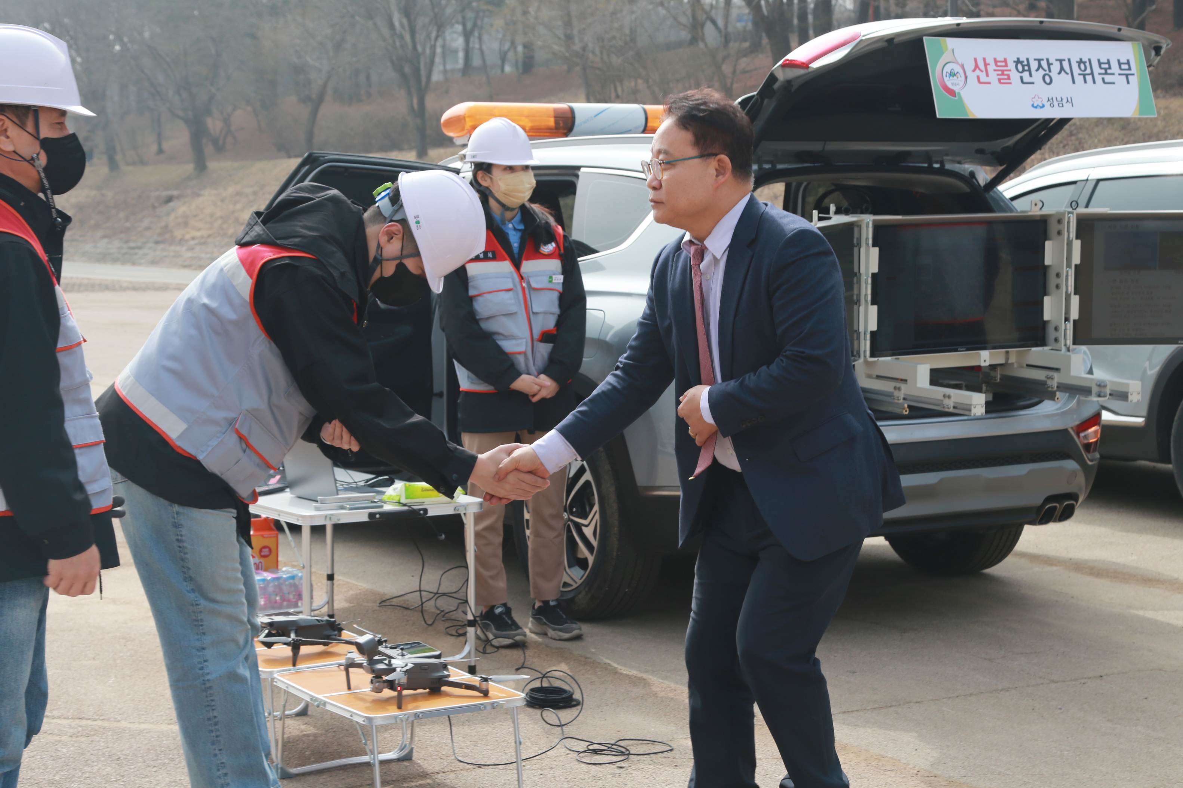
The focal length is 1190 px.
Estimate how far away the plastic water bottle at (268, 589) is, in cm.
483.2
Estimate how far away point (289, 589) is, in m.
4.887
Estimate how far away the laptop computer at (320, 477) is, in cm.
440.6
